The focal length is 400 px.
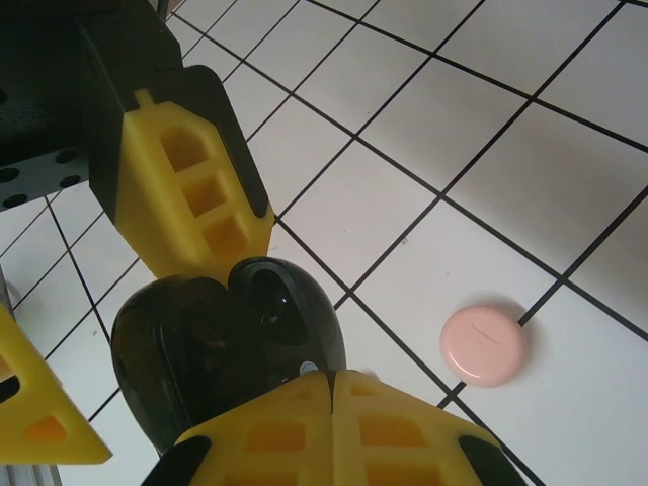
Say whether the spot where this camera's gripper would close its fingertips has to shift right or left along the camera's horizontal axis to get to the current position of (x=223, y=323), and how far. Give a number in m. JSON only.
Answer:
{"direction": "left", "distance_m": 0.024}

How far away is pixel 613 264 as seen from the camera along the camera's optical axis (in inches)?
9.42

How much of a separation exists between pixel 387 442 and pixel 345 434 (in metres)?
0.011

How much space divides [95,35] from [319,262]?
0.822 ft

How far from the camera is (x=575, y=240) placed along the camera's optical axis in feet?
0.828

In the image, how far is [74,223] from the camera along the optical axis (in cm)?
48.2

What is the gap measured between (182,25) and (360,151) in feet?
1.225

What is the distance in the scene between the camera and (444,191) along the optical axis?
30.1 centimetres

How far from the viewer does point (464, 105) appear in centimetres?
32.1

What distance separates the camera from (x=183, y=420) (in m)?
0.079

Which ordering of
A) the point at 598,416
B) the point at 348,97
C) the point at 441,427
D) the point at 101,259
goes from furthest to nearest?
1. the point at 101,259
2. the point at 348,97
3. the point at 598,416
4. the point at 441,427

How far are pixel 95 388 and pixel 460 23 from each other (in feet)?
1.548

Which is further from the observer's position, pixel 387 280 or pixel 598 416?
pixel 387 280

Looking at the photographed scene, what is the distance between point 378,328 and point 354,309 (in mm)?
23

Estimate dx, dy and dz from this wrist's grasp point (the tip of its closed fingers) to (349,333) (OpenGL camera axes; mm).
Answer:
(17, -28, -198)

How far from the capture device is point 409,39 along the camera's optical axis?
0.369 meters

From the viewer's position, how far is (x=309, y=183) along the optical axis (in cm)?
35.7

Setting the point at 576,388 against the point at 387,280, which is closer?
the point at 576,388

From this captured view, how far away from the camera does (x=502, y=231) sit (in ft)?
0.896

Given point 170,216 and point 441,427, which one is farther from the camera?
point 170,216

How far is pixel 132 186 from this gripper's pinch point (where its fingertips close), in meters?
0.069

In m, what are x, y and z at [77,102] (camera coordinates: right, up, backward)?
(-0.060, 0.035, -0.096)

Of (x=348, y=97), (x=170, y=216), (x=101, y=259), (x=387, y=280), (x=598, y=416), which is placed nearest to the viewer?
(x=170, y=216)

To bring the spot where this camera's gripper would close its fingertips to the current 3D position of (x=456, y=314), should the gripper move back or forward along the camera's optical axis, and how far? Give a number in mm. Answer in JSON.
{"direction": "forward", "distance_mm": 156}

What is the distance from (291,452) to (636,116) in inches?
12.51

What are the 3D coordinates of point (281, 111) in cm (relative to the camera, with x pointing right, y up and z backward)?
(-4.2, 13.7, -40.3)

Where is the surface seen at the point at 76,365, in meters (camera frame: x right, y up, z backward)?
(-0.246, -0.117, -0.394)
